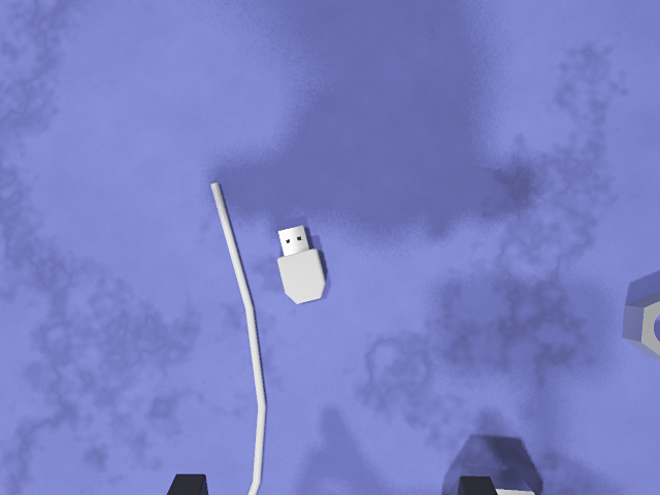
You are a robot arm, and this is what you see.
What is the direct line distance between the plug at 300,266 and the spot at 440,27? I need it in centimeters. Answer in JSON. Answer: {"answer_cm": 13.3}
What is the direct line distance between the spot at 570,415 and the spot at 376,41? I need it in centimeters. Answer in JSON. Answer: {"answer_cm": 19.6}
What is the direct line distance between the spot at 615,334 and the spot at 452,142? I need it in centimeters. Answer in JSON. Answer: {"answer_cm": 11.6}
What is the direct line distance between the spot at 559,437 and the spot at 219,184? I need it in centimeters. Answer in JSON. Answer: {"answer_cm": 19.6}
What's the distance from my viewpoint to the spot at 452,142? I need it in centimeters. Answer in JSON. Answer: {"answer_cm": 21.8}
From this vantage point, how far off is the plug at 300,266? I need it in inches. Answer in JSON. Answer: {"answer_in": 8.1}
